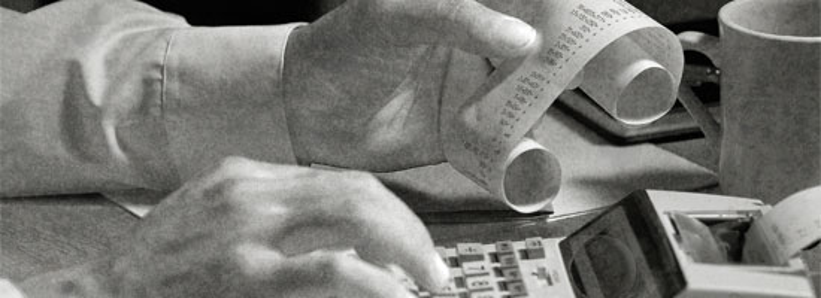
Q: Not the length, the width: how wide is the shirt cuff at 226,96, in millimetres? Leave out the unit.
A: 71
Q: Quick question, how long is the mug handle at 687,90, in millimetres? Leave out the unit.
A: 69
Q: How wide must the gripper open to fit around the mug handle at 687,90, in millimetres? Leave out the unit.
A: 26
